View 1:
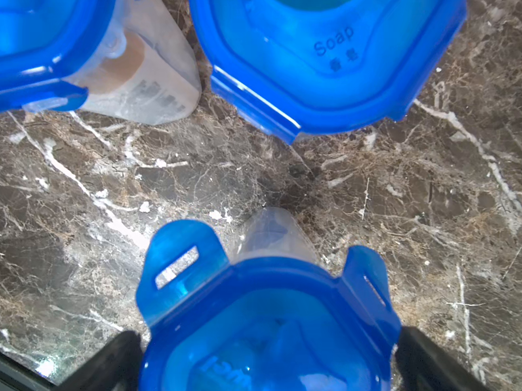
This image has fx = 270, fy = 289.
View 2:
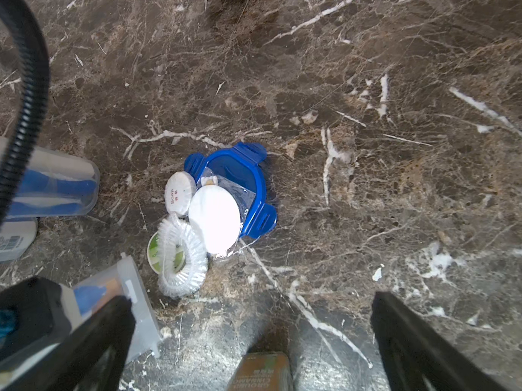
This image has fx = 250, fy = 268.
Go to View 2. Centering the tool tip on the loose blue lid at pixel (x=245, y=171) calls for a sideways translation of 0.8 cm to the left.
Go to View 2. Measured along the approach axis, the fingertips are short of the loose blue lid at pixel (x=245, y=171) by 15.2 cm.
